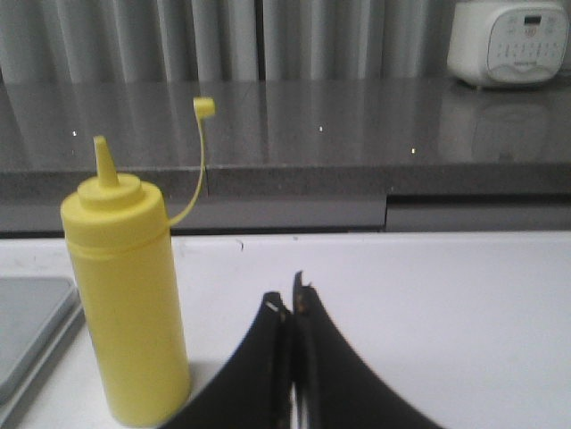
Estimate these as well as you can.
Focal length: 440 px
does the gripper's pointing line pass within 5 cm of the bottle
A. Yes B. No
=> B
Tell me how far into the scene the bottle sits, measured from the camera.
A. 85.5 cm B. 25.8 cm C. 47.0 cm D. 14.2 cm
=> B
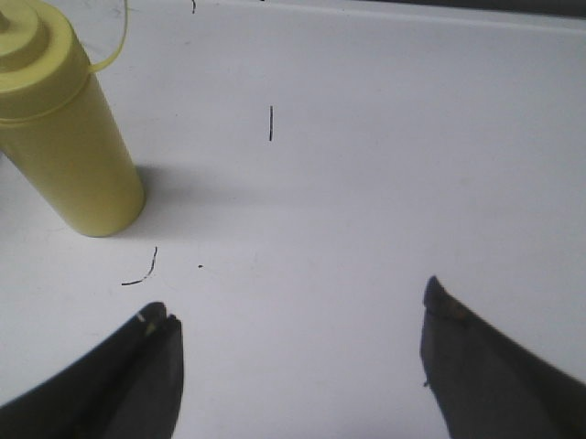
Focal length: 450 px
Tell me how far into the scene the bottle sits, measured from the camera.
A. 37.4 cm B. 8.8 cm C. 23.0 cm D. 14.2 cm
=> C
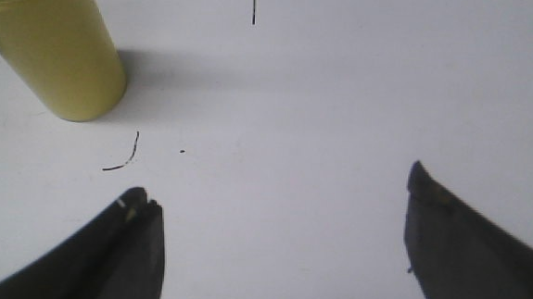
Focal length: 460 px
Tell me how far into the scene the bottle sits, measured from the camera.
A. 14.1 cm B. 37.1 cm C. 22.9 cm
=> C
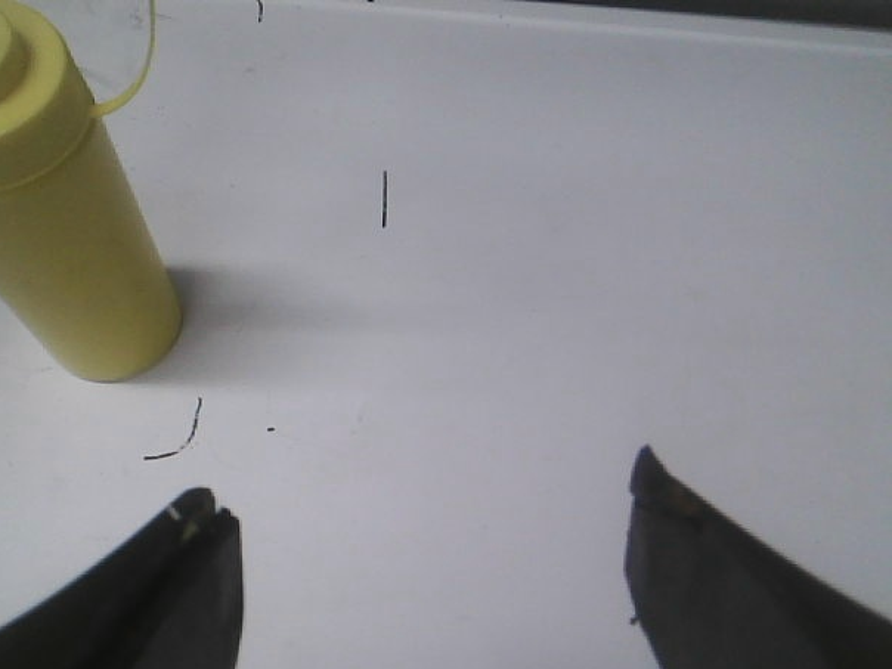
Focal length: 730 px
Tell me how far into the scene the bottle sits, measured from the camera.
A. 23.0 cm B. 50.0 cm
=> A
